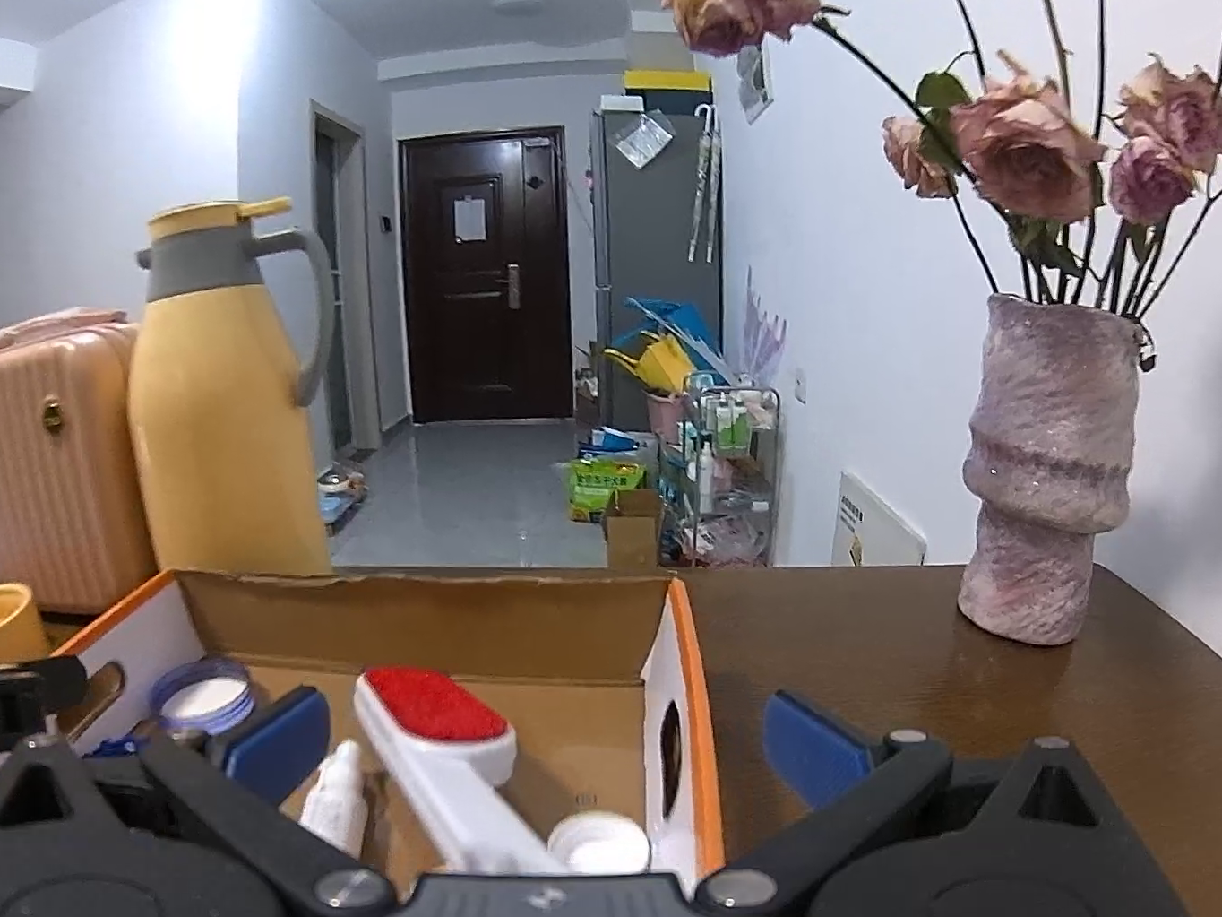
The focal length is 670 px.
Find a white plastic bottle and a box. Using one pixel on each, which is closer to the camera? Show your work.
White plastic bottle: at (334, 813), depth ≈ 25.8 cm
Box: at (633, 517), depth ≈ 211.5 cm
Compare the depths: 25.8 < 211.5
Closer to the camera: white plastic bottle
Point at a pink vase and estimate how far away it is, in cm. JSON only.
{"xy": [1051, 453], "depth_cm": 34.0}
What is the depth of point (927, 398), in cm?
97.8
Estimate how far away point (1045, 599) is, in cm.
37.9
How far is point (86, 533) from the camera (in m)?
0.43
